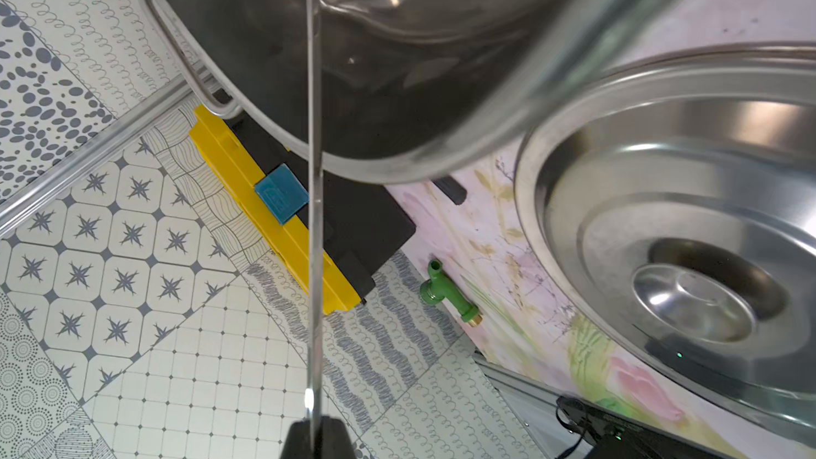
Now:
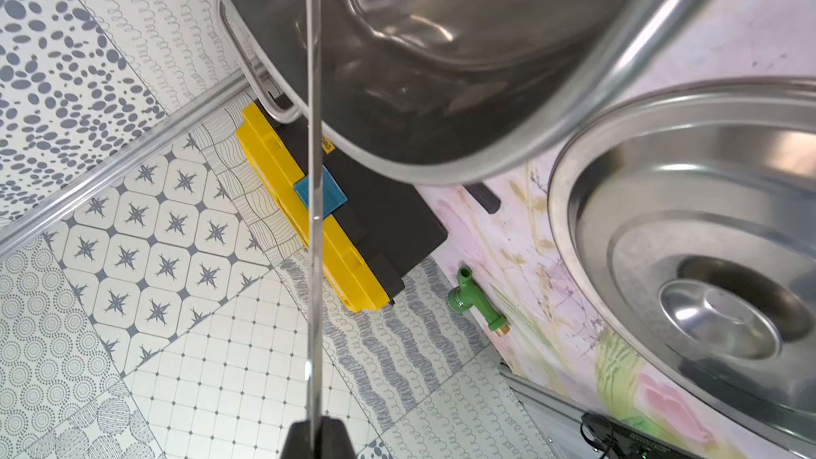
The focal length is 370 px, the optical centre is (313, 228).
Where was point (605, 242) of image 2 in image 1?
[574, 229]
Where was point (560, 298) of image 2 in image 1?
[530, 286]
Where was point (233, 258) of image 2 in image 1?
[196, 267]
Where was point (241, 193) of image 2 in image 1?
[201, 197]
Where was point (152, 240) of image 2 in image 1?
[106, 254]
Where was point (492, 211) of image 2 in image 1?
[459, 201]
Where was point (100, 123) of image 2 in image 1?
[38, 130]
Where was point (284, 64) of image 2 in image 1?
[217, 50]
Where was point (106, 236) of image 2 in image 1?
[55, 254]
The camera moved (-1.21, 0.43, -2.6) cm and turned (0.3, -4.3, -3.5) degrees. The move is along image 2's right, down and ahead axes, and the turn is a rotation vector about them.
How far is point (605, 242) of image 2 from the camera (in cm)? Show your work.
In image 1: (574, 229)
Lens distortion: small
Corrected for the turn = (574, 229) rotated by (-0.3, 4.3, 3.5) degrees = (617, 249)
Disparity in x = 617 - 605 = 12 px
Pixels from centre = 617 - 313 = 304 px
Depth = (focal length * move right - pixels from centre * move ahead) / disparity = (370 * (-1.21) - 304 * (-2.6)) / 12 = (-447.7 - (-790.4)) / 12 = 342.7 / 12 = 28.6 cm
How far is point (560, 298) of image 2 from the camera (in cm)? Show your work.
In image 1: (530, 286)
Lens distortion: small
Corrected for the turn = (530, 286) rotated by (-0.3, 4.3, 3.5) degrees = (565, 306)
Disparity in y = 306 - 298 = 8 px, too small to triangulate
Depth by eye ~ 41.1 cm
